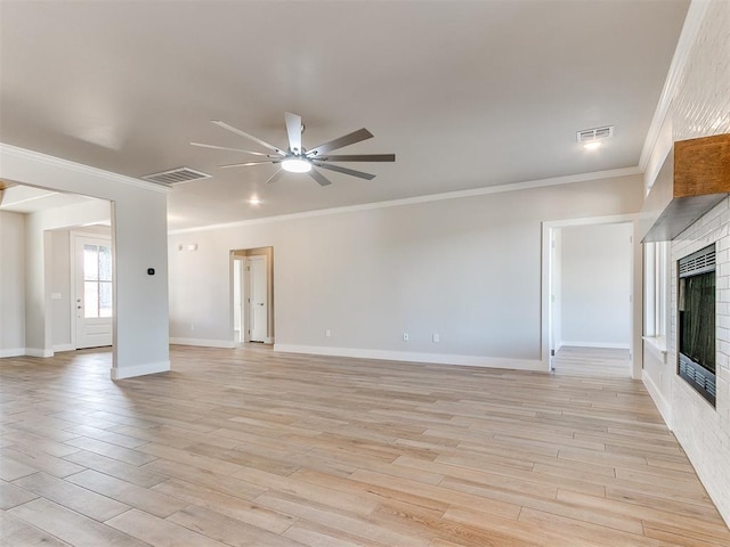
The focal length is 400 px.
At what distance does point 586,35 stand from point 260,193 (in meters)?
4.74

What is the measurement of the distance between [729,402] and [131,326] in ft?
19.8

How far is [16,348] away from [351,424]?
7677 mm

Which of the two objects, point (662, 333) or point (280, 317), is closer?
point (662, 333)

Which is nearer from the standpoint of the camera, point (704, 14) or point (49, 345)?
point (704, 14)

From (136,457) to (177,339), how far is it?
7.16 meters

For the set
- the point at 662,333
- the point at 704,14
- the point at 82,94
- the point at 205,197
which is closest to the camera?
the point at 704,14

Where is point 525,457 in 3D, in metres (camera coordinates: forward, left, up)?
(2.69, -1.08, -1.24)

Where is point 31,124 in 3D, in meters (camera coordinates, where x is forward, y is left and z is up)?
(3.66, 3.05, 1.36)

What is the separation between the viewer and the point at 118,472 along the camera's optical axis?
252cm

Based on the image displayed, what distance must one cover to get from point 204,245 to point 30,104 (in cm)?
579

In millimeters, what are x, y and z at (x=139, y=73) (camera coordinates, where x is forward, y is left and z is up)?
(2852, 1603, 1424)

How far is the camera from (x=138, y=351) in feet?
18.2

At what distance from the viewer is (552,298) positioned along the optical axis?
6387mm

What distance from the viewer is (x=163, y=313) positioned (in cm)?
592

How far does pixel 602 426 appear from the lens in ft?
10.8

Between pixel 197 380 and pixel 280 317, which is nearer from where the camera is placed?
pixel 197 380

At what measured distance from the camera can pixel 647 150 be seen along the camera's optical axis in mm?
4352

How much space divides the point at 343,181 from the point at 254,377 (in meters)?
2.95

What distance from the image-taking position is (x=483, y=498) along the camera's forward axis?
7.09ft

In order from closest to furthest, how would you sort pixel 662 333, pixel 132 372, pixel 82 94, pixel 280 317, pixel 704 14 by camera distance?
pixel 704 14 < pixel 82 94 < pixel 662 333 < pixel 132 372 < pixel 280 317

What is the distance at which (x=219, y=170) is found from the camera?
504cm

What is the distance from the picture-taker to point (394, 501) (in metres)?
2.13
